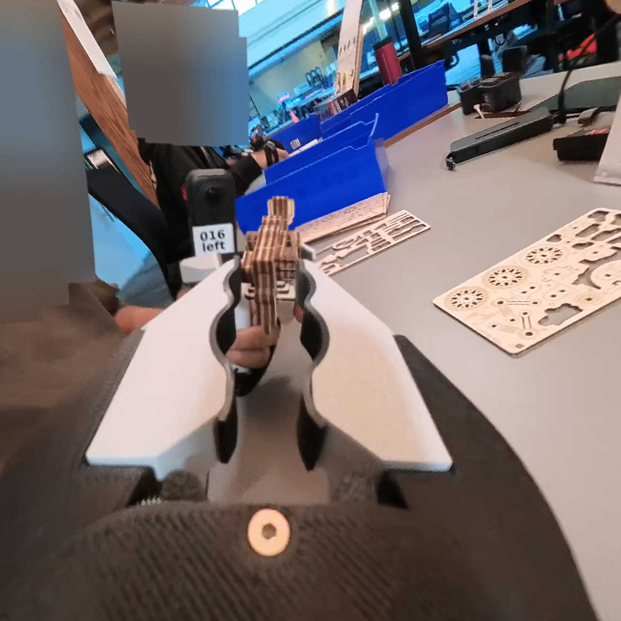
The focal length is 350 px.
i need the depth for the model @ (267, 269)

14.0 cm

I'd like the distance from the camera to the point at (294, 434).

27.2 cm

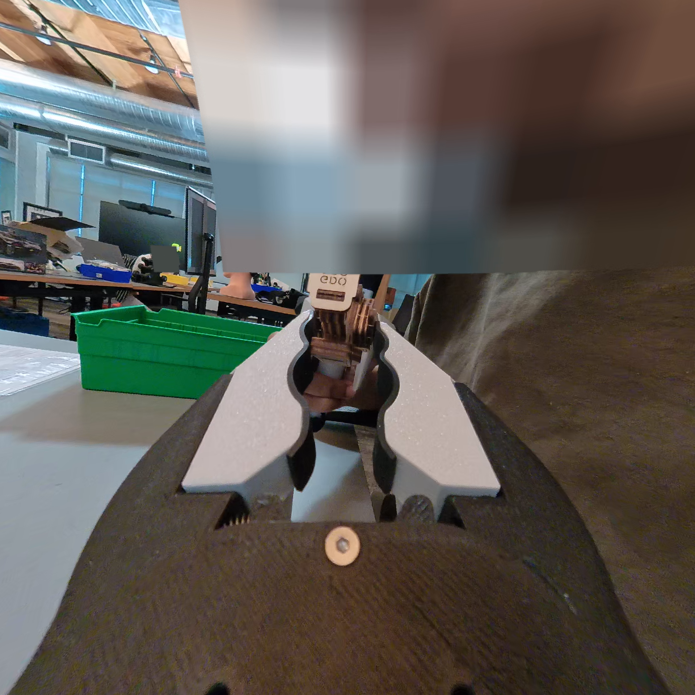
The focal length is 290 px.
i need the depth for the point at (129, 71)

394.7 cm

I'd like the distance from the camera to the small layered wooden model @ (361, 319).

14.2 cm

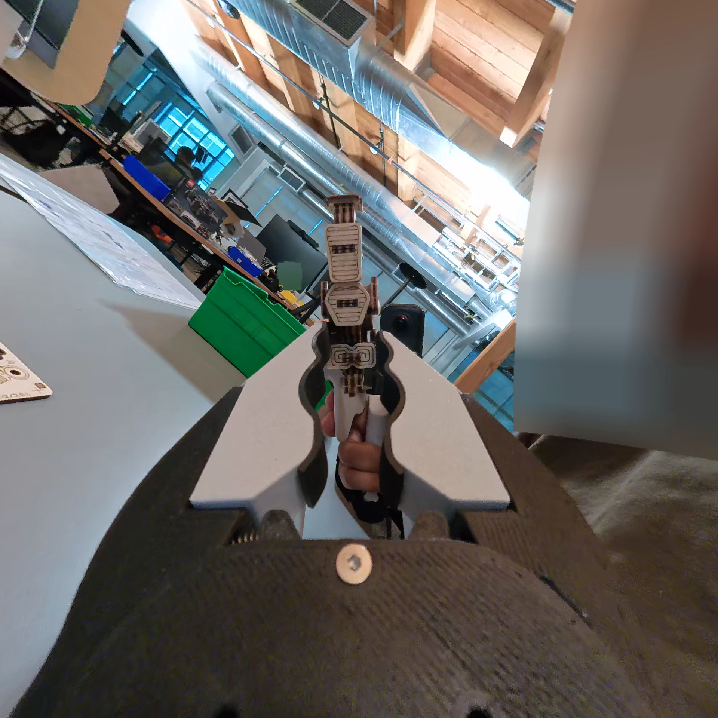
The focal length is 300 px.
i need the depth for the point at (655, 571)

15.0 cm

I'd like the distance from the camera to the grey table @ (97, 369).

22.6 cm

